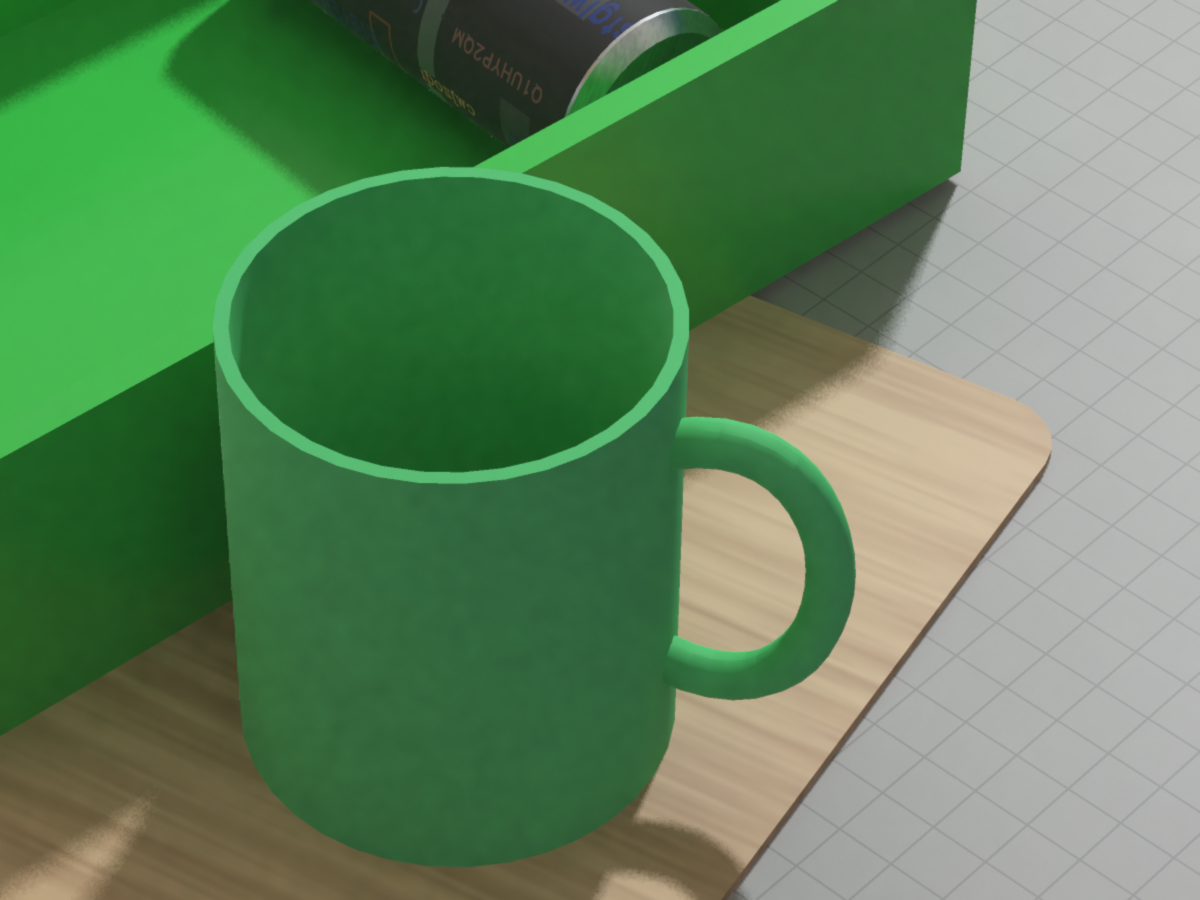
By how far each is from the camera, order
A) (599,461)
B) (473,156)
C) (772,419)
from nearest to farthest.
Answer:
(599,461), (772,419), (473,156)

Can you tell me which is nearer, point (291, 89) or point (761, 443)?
point (761, 443)

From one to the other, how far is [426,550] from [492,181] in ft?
0.296

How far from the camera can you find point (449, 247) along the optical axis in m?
0.818

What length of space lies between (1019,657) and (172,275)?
0.223 meters

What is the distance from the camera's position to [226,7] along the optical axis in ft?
3.337

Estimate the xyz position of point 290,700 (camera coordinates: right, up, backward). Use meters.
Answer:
(-0.062, -0.050, -0.800)

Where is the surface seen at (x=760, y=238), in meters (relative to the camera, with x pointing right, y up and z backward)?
(0.037, 0.049, -0.934)

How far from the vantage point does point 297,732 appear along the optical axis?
2.643ft

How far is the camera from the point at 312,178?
968 mm

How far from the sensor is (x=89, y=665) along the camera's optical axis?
2.781 ft

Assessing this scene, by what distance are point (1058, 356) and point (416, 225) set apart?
0.620ft

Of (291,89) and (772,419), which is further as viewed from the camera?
(291,89)

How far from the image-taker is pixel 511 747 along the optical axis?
0.793 m

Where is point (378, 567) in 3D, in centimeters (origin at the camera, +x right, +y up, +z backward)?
(-4.2, -2.2, -75.8)

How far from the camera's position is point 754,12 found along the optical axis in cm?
99.9

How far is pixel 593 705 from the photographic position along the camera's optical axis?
0.796m

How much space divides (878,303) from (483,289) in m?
0.150

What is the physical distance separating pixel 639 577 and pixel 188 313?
7.46 inches

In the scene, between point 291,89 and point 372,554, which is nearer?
point 372,554

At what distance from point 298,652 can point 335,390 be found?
0.069 m

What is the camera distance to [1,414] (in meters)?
0.907

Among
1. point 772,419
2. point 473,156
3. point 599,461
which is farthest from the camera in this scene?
point 473,156
